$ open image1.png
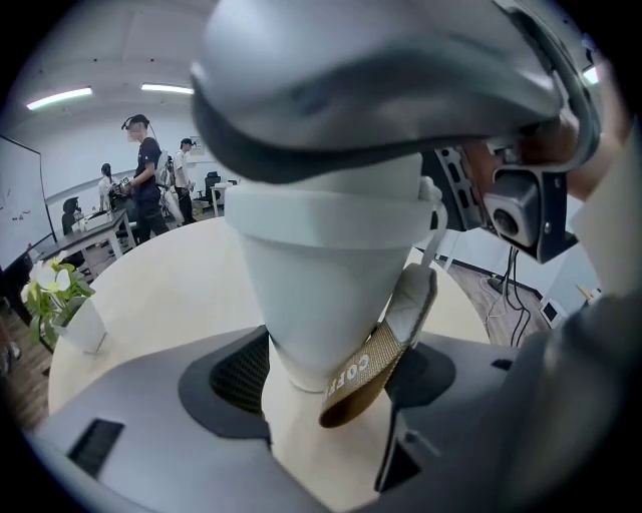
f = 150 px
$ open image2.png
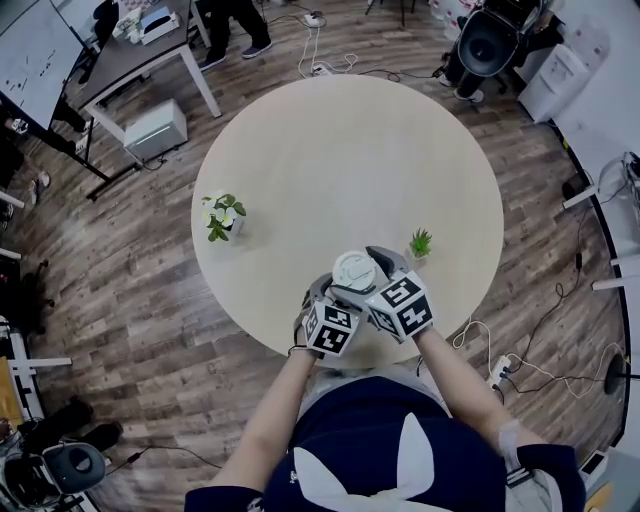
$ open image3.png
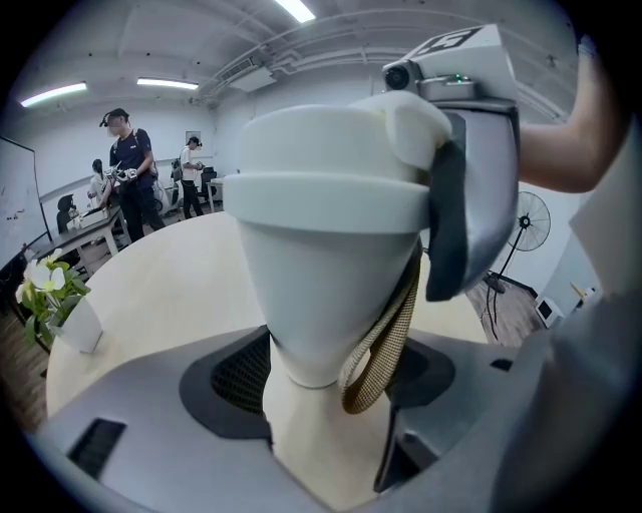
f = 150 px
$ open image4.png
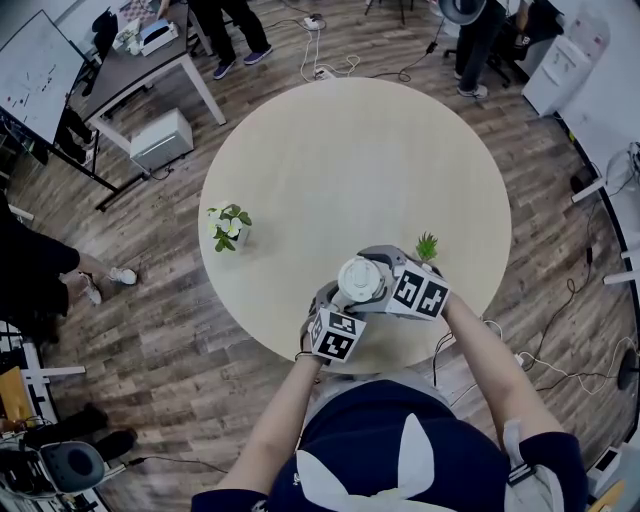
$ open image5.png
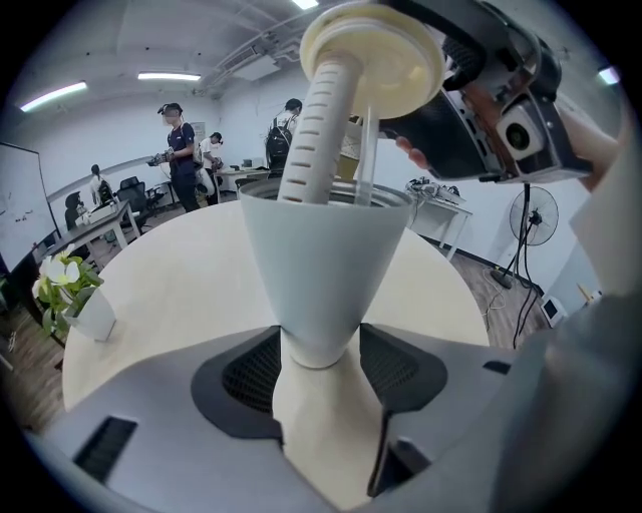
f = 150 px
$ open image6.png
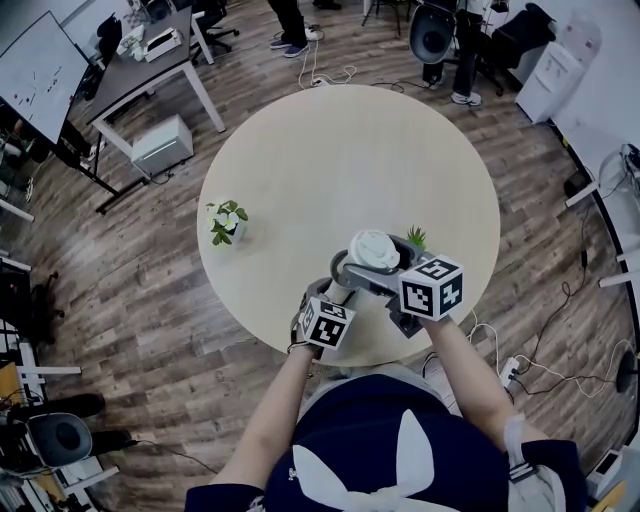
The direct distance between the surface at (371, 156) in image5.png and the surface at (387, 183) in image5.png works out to 259.9 cm.
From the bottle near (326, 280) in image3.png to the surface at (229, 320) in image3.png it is 20.0 cm.
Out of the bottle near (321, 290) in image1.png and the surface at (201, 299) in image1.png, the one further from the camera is the surface at (201, 299) in image1.png.
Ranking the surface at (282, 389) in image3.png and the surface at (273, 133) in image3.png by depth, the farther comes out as the surface at (282, 389) in image3.png.
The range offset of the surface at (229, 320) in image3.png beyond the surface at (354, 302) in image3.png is 11.8 cm.
